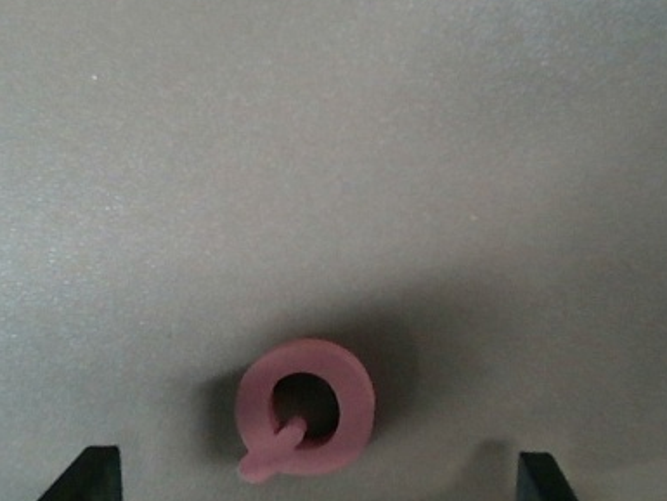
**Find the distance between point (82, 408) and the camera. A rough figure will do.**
17 cm

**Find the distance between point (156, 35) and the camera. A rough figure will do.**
16 cm

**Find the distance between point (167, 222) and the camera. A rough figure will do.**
16 cm

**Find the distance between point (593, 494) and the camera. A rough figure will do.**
16 cm

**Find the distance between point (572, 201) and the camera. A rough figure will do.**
15 cm

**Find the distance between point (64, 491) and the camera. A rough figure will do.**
13 cm

